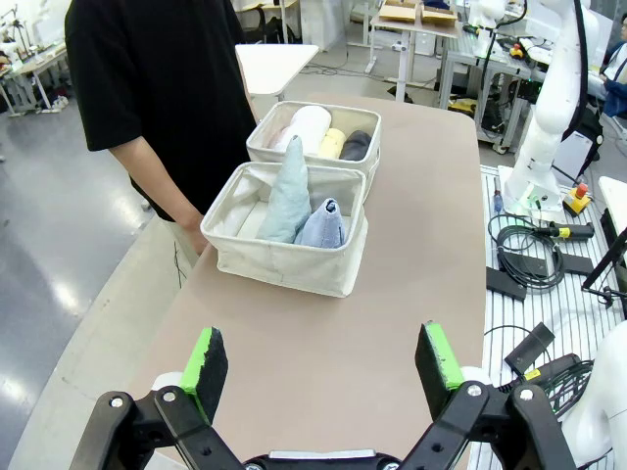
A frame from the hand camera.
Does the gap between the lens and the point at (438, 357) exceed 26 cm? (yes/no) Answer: no
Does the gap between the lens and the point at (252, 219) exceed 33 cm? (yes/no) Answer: yes
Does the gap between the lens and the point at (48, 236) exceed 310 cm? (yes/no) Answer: no
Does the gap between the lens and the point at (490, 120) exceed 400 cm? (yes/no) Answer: no
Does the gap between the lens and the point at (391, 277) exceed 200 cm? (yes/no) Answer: no
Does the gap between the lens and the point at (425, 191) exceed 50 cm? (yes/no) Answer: yes
